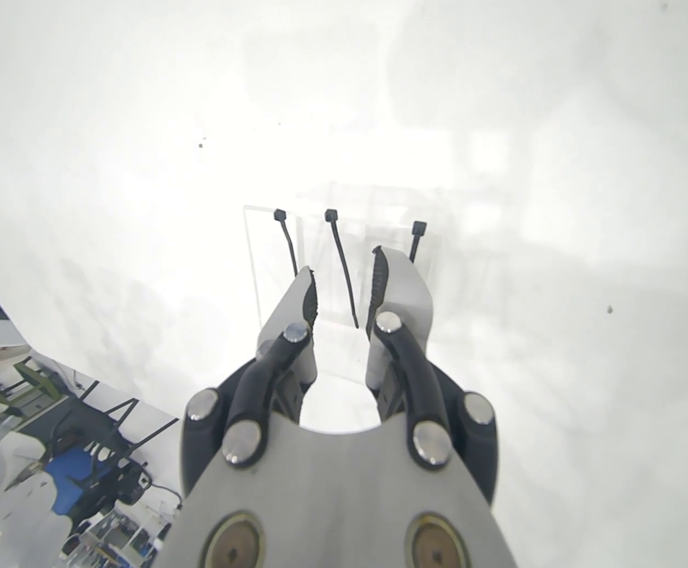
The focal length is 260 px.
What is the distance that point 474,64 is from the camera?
9.5 centimetres

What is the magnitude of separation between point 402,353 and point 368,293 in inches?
3.84

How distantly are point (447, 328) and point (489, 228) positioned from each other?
0.213ft

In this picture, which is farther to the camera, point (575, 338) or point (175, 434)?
point (175, 434)

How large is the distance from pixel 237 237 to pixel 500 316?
18.0cm

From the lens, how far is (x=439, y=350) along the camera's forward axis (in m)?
0.163

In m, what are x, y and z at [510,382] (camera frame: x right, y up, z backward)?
(0.106, -0.062, -0.157)

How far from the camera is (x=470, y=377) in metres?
0.165

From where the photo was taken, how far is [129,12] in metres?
0.130

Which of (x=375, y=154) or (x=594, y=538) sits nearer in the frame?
(x=375, y=154)

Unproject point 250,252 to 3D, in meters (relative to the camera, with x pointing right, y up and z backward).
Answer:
(-0.068, 0.024, -0.182)

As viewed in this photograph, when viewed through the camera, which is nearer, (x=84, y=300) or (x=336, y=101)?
(x=336, y=101)

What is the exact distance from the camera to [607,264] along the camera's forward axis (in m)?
0.112

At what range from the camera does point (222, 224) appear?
0.588 feet

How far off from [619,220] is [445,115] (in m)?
0.087

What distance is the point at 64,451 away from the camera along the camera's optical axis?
175.7 centimetres

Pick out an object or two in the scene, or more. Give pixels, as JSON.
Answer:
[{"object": "clear acrylic holder", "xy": [254, 255]}]

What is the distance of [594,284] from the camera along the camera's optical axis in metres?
0.117
